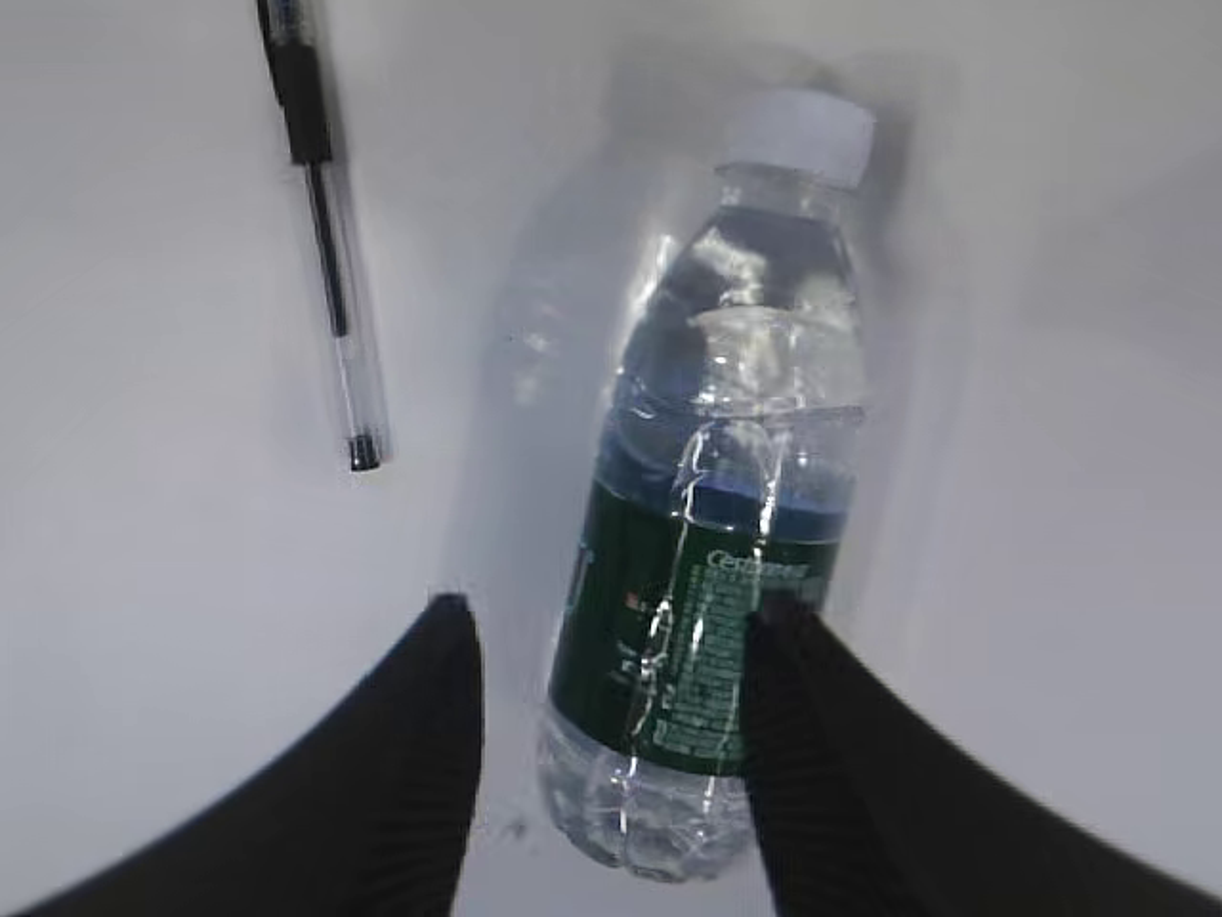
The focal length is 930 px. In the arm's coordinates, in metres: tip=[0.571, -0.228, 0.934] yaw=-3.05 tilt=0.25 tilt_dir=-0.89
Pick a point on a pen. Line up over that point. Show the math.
Pen: pixel (281, 39)
Spot straight below the gripper: (650, 459)
Gap right in the picture ≈ -0.100 m
Gap up in the picture ≈ 0.094 m
Picture right, in the arm's axes = (cos(yaw), sin(yaw)) = (cos(-3.05), sin(-3.05)) = (-0.996, -0.091)
Picture up, in the arm's axes = (-sin(yaw), cos(yaw)) = (0.091, -0.996)
Move = gap right × picture right + gap up × picture up = -0.100 × (-0.996, -0.091) + 0.094 × (0.091, -0.996) = (0.108, -0.085) m
Target = tip + move = (0.571, -0.228) + (0.108, -0.085) = (0.679, -0.313) m
Distance to move = √(0.108² + (-0.085)²) = 0.137 m
Lined up before the move (within 0.02 m)? 0.137 ≥ 0.02, so no
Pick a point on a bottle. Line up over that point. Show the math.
Bottle: pixel (722, 472)
Spot straight below the gripper: (650, 459)
Gap right in the picture ≈ 0.015 m
Gap up in the picture ≈ -0.001 m
Picture right, in the arm's axes = (cos(yaw), sin(yaw)) = (cos(-3.05), sin(-3.05)) = (-0.996, -0.091)
Picture up, in the arm's axes = (-sin(yaw), cos(yaw)) = (0.091, -0.996)
Move = gap right × picture right + gap up × picture up = 0.015 × (-0.996, -0.091) + (-0.001) × (0.091, -0.996) = (-0.015, 0.000) m
Target = tip + move = (0.571, -0.228) + (-0.015, 0.000) = (0.556, -0.228) m
Distance to move = √((-0.015)² + 0.000²) = 0.015 m
Lined up before the move (within 0.02 m)? 0.015 < 0.02, so yes
